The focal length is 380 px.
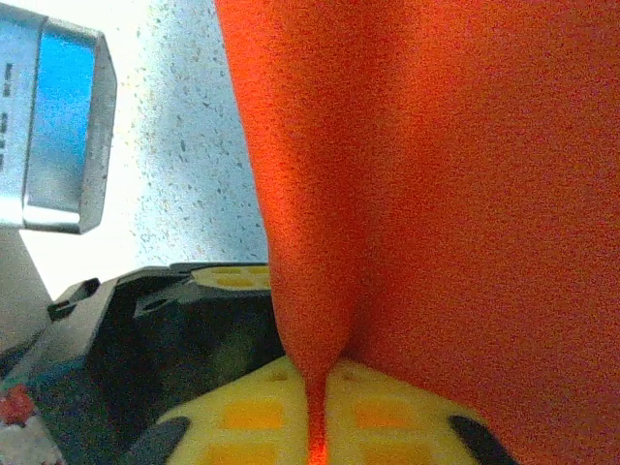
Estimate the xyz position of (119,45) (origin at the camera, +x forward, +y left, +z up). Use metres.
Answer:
(0.185, 0.094, 0.094)

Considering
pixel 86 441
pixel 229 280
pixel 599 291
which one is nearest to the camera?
pixel 86 441

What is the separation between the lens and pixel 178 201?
7.62 inches

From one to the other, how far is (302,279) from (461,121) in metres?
0.05

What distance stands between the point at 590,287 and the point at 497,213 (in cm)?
2.7

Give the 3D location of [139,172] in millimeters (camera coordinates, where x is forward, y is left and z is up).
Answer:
(208, 94, 35)

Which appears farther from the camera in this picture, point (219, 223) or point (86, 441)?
point (219, 223)

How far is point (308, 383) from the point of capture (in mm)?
79

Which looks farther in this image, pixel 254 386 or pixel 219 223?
pixel 219 223

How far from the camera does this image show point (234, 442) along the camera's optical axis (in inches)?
2.30

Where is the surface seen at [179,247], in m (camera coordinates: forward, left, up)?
(0.205, 0.071, -0.006)

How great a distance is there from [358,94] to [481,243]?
46 millimetres

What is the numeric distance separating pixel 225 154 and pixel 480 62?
110mm

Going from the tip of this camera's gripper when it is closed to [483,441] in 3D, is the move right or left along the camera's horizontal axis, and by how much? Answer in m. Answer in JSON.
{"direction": "right", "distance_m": 0.024}

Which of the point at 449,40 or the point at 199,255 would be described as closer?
the point at 449,40

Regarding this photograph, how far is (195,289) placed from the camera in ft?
0.33

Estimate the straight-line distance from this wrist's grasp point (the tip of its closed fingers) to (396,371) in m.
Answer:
0.02

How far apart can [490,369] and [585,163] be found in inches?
2.13

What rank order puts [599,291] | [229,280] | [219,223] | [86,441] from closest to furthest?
[86,441] → [599,291] → [229,280] → [219,223]

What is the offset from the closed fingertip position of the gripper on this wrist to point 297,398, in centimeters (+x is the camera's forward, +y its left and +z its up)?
(-2.3, 0.4, 0.5)

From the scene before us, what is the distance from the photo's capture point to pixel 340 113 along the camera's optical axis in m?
0.08

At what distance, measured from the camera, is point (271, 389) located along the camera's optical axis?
0.07 metres

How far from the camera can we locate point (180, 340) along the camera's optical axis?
88 millimetres

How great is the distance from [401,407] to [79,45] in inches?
3.66

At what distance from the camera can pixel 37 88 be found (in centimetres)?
7.4

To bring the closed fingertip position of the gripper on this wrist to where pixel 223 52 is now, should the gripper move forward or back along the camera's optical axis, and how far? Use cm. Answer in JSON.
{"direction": "forward", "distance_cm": 5.3}

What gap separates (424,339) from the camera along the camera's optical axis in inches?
3.88
